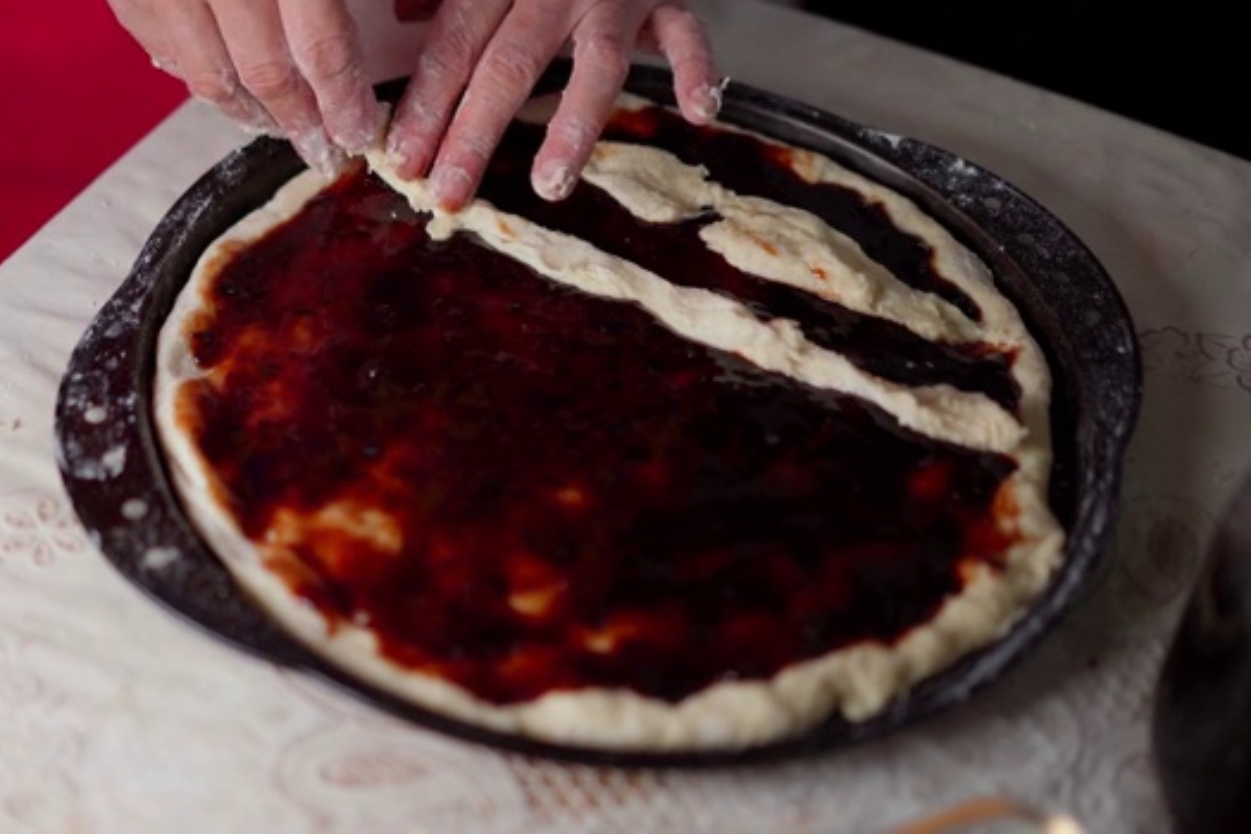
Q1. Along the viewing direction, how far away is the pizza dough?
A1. I'd say 69.9 centimetres.

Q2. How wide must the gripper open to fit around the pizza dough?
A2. Maybe 29.3 centimetres.

